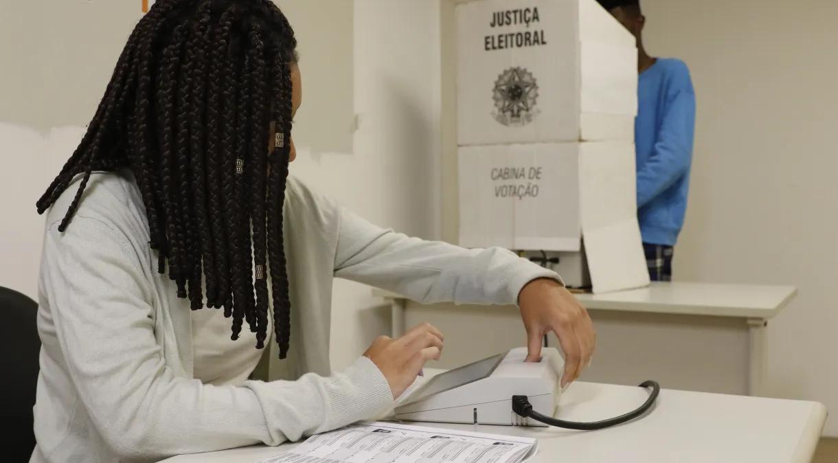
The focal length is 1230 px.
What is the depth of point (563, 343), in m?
1.975
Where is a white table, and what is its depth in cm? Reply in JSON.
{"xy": [678, 302], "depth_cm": 282.8}
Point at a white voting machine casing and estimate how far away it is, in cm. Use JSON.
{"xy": [487, 391], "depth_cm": 187.0}
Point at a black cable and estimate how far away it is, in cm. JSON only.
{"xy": [639, 411], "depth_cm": 187.6}
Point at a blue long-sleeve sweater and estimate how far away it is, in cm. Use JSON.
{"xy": [665, 149], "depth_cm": 330.7}
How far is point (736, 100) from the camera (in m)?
4.321
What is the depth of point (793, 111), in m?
4.226
